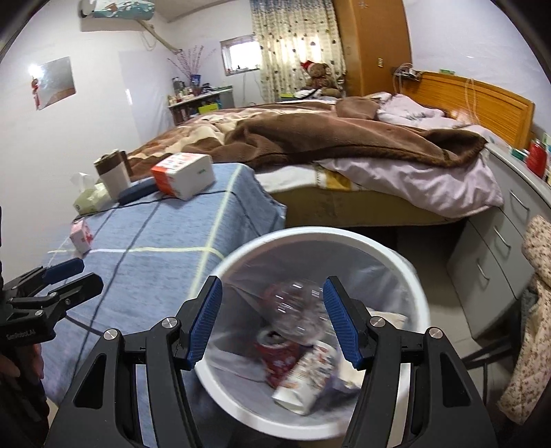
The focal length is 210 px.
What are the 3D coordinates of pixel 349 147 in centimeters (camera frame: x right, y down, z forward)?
(23.3, -23.9, 56.0)

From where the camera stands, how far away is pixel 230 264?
0.810 ft

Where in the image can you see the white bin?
(389, 248)

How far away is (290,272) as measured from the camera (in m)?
0.291

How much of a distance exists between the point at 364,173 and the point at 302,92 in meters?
2.008

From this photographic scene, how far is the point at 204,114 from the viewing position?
68.28 inches

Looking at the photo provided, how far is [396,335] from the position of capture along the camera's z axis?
0.063m

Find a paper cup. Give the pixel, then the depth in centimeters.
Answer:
(305, 379), 18.6 centimeters

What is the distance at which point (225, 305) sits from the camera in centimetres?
23.5

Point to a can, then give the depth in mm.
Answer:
(277, 355), 218 mm

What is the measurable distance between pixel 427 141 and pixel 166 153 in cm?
104.0

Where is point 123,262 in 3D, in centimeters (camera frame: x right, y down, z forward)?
(-23.6, 5.4, 28.2)

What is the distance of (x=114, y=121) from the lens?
52.74 inches

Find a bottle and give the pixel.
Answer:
(298, 312)

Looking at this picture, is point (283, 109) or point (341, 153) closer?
point (341, 153)

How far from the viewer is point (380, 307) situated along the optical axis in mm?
229

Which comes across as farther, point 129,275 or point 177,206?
point 177,206

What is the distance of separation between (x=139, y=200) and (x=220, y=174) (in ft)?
0.697

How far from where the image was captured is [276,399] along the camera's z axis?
0.603ft

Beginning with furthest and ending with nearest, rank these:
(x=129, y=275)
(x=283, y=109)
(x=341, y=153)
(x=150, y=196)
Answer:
1. (x=283, y=109)
2. (x=341, y=153)
3. (x=150, y=196)
4. (x=129, y=275)

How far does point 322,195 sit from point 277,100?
2.214 m
